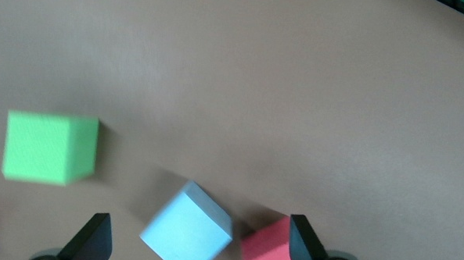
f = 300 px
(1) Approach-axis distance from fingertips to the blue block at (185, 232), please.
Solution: about 0.109 m
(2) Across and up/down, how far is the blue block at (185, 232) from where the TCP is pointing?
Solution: left: 0.021 m, down: 0.053 m
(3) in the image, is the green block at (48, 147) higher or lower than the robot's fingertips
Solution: higher
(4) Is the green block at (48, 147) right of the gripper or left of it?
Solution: left
